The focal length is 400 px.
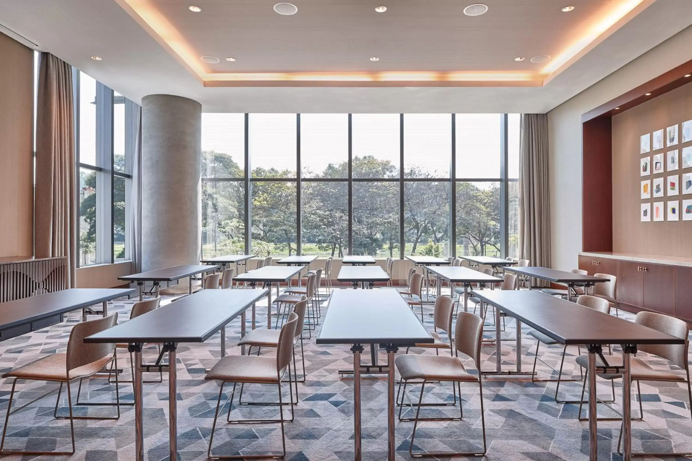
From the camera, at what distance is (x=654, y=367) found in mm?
4027

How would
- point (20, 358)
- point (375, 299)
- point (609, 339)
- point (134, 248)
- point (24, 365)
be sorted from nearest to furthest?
1. point (609, 339)
2. point (24, 365)
3. point (375, 299)
4. point (20, 358)
5. point (134, 248)

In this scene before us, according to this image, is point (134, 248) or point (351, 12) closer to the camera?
point (351, 12)

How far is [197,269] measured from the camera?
21.4 ft

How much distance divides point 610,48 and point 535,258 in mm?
4900

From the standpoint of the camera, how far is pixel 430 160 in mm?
10234

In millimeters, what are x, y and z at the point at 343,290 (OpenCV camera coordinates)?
(-21, 587, 3920)

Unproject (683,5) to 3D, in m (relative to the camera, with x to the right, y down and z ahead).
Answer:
(4.01, -2.68, 4.79)

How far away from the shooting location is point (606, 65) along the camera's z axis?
21.8ft

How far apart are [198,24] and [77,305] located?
14.2 ft

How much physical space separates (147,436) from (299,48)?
5.74 metres

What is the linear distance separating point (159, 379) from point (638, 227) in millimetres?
7768

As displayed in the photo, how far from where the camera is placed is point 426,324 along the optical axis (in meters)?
5.84

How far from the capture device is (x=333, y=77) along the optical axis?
7.57 metres

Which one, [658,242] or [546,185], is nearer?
[658,242]

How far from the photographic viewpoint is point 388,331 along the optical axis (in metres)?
2.34

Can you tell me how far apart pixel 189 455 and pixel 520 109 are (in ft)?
30.0

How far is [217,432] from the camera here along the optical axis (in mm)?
2746

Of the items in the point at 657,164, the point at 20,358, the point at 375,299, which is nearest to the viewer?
the point at 375,299

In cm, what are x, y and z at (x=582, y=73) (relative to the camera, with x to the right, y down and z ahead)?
(412, -273, 702)

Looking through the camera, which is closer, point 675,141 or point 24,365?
point 24,365

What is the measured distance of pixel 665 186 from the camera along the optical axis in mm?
6375

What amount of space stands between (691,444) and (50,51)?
8.65 meters
